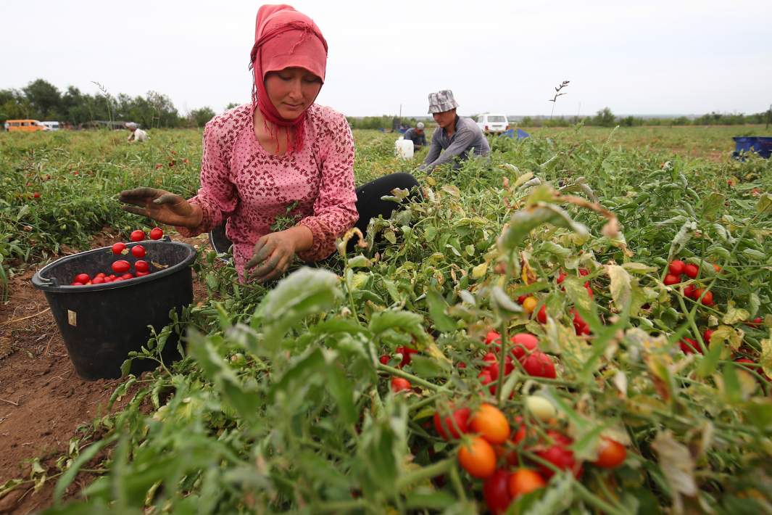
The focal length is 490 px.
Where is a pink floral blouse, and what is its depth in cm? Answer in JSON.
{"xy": [277, 181], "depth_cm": 148.2}
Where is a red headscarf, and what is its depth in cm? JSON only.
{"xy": [283, 53], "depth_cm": 128.7}
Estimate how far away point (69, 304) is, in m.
1.27
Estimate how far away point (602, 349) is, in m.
0.61
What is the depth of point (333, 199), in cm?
150.1
